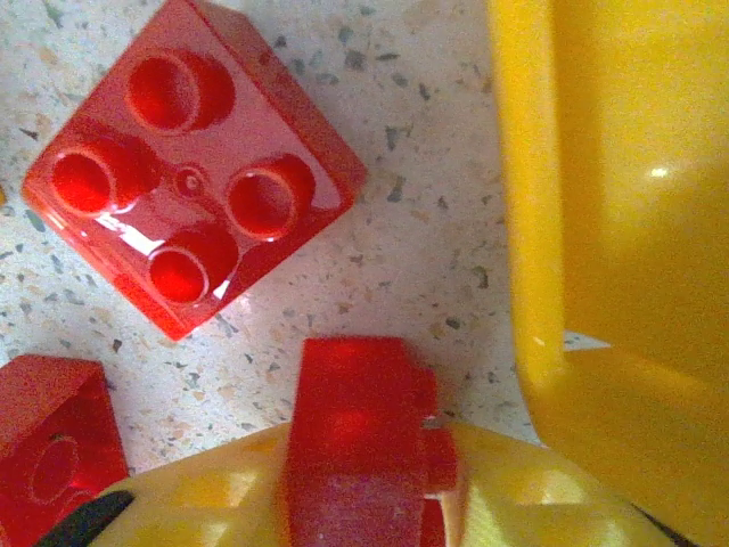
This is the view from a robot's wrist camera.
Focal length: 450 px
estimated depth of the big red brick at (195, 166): 5.6 centimeters
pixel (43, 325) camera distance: 9.5 centimeters
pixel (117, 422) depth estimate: 10.5 centimeters
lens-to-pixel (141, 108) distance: 5.0 centimeters
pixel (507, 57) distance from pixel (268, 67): 3.5 centimeters
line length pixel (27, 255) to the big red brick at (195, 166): 5.7 centimeters
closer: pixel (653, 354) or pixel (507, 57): Pixel (507, 57)
